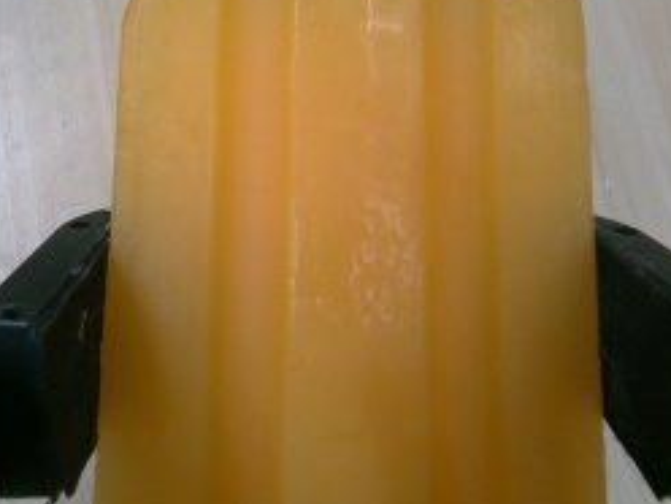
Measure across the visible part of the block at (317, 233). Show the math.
Real size ~ 6.8 cm
Edge pixels: (112, 233), (593, 233)
Apparent size = 593 - 112 = 481 px
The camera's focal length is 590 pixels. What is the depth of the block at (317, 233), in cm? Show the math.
Depth = focal length * real size / apparent size = 590 * 6.8 / 481 = 8.3 cm
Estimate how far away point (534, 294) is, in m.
0.080
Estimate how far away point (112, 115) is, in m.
0.222
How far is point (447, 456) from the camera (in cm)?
7.8
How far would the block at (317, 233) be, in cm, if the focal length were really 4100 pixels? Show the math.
Depth = focal length * real size / apparent size = 4100 * 6.8 / 481 = 58.0 cm
